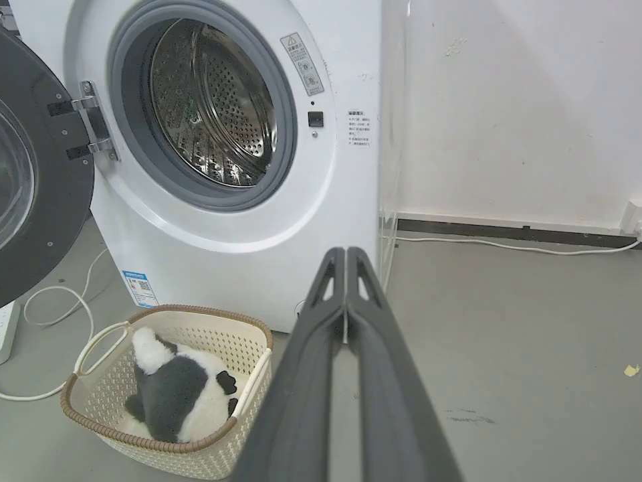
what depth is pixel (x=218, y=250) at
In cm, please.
roughly 65.5 centimeters
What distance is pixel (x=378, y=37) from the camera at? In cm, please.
roughly 38.4 centimeters
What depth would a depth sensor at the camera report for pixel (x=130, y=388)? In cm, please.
roughly 62.3 centimeters
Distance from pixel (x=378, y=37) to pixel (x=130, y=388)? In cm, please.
roughly 71.1 centimeters
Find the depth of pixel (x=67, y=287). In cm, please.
roughly 100.1 centimeters
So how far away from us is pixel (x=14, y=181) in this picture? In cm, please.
roughly 51.0 centimeters
